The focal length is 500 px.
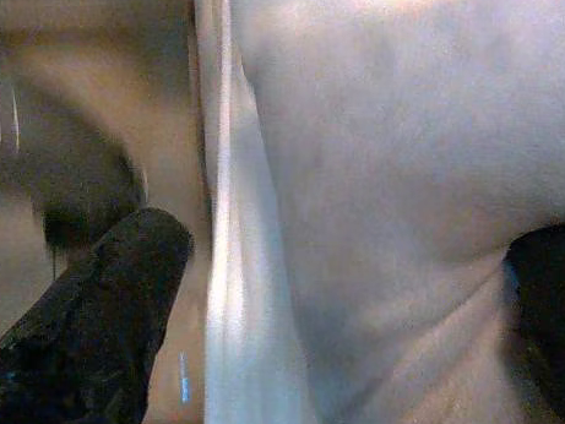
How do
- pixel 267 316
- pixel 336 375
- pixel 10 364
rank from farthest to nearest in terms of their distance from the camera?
pixel 267 316 → pixel 336 375 → pixel 10 364

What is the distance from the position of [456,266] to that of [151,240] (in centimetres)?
5.6

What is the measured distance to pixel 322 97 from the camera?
11.1 centimetres

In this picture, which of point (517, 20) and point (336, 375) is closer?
point (517, 20)

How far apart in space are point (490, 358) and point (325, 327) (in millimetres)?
33

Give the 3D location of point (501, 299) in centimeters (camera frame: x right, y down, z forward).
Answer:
(4.1, 1.7, 9.2)

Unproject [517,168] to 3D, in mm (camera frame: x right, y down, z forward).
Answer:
(38, -7, 78)

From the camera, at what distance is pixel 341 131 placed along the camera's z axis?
102 mm

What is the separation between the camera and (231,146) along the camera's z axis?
0.897 feet

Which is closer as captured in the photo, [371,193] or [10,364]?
[10,364]

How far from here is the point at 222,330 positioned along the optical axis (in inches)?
9.46

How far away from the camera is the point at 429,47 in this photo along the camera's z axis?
8.9cm

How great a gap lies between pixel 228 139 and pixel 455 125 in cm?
20.5

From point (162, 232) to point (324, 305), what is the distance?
0.119ft

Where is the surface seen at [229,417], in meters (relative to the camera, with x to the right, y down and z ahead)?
(-0.023, 0.091, 0.224)

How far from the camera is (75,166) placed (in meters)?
0.393

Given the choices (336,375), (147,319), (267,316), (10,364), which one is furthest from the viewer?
(267,316)

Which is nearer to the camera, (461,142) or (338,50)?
(461,142)

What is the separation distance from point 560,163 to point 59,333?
7.6 cm

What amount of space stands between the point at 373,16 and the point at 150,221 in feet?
0.206

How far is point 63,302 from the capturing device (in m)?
0.069

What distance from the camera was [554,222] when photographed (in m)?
0.084

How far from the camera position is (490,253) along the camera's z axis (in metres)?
0.090
